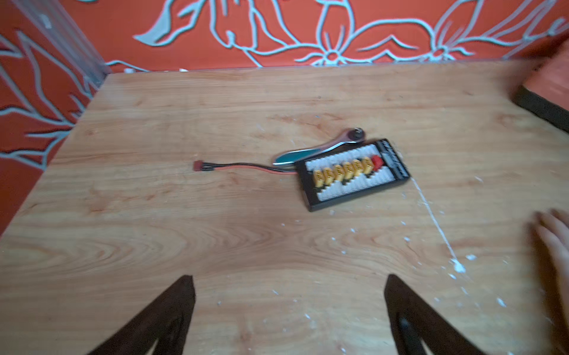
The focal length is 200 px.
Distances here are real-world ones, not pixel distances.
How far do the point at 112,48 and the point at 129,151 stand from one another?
223 millimetres

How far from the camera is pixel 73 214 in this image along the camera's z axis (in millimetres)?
270

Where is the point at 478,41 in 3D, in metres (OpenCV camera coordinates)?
(0.376, -0.241, 0.391)

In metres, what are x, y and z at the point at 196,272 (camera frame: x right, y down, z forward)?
(-0.106, 0.109, 0.231)

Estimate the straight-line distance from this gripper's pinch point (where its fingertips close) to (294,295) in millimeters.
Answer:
143

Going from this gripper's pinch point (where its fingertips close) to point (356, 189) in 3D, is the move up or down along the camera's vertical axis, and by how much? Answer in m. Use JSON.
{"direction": "up", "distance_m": 0.029}

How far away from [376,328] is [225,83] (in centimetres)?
43.1

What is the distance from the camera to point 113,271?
0.765 ft

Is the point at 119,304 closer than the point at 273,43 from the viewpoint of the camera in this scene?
Yes

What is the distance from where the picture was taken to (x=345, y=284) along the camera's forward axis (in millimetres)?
220

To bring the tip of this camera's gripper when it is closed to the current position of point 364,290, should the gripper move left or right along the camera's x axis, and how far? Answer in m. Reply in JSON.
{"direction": "right", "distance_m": 0.083}

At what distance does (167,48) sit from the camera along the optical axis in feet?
1.28

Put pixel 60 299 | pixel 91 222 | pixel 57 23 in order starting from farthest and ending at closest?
pixel 57 23
pixel 91 222
pixel 60 299

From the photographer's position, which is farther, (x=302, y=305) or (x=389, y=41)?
(x=389, y=41)

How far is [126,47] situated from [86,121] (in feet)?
0.50

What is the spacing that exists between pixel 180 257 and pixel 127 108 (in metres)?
0.30

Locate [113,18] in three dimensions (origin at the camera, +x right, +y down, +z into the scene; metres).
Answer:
(-0.307, -0.252, 0.348)

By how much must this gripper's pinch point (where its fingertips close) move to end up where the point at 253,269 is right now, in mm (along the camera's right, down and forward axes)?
(-40, 55, 135)

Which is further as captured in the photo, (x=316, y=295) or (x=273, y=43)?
(x=273, y=43)

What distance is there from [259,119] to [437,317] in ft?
1.07

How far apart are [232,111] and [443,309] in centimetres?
38.6

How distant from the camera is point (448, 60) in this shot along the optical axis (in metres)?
0.42

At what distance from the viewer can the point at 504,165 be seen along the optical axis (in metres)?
0.29

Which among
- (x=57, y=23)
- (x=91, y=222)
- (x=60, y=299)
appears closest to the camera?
(x=60, y=299)

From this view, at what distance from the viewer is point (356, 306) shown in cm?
21.0

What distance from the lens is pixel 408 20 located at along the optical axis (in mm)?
362

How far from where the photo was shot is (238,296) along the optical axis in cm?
21.7
